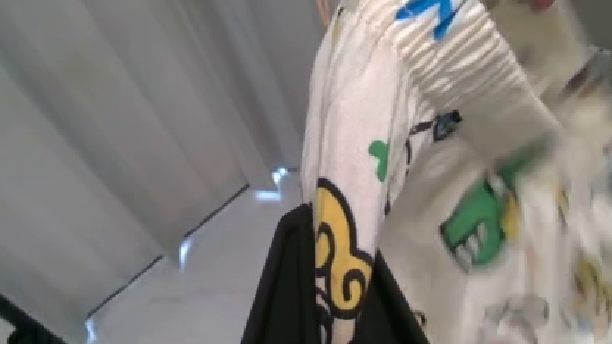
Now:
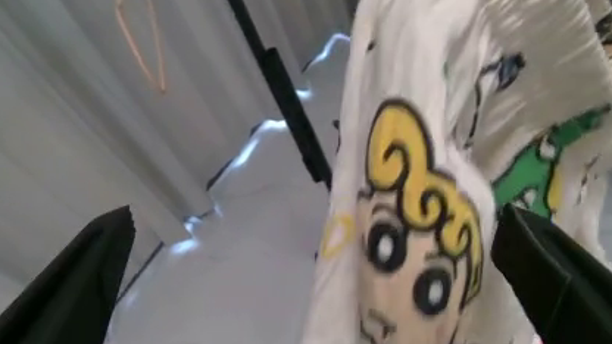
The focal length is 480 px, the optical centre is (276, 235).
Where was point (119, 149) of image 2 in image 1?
[231, 84]
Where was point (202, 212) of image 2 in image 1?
[292, 165]
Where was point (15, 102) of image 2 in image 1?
[146, 16]
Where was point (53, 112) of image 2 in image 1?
[179, 34]
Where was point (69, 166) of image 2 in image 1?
[180, 91]
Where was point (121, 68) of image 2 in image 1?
[251, 3]
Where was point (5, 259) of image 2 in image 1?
[103, 167]
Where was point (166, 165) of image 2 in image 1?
[271, 111]
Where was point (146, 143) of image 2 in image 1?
[257, 84]
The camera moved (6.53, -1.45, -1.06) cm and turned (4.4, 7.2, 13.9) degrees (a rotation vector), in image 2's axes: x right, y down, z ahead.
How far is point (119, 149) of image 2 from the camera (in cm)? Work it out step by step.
In image 1: (231, 84)
Lens distortion: small
Corrected for the turn = (231, 84) rotated by (-4.4, -7.2, -13.9) degrees = (140, 143)
Disparity in x = 140 − 119 = 21 px
Pixels from centre = 140 − 276 = -136 px
Depth = (focal length × move right − pixels from centre × move ahead) ÷ disparity = (480 × 6.53 − (-136) × (-1.06)) ÷ 21 = (3134.4 − 144.16) ÷ 21 = 2990.24 ÷ 21 = 142.4 cm
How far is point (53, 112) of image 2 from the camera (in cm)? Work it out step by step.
In image 1: (179, 34)
Lens distortion: small
Corrected for the turn = (179, 34) rotated by (-4.4, -7.2, -13.9) degrees = (76, 105)
Disparity in x = 76 − 53 = 23 px
Pixels from centre = 76 − 276 = -200 px
Depth = (focal length × move right − pixels from centre × move ahead) ÷ disparity = (480 × 6.53 − (-200) × (-1.06)) ÷ 23 = (3134.4 − 212) ÷ 23 = 2922.4 ÷ 23 = 127.1 cm
